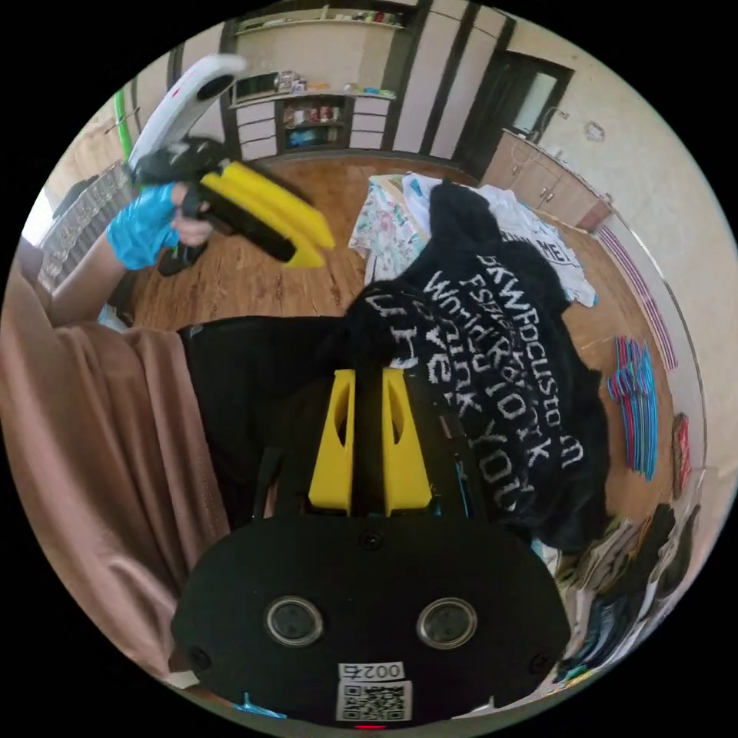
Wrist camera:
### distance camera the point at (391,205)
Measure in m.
0.520 meters

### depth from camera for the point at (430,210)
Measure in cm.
45.2 centimeters

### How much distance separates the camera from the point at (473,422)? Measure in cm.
24.1 centimeters

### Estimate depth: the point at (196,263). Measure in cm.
104.4 centimeters

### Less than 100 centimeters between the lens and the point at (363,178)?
No

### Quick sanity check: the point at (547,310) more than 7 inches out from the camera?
Yes

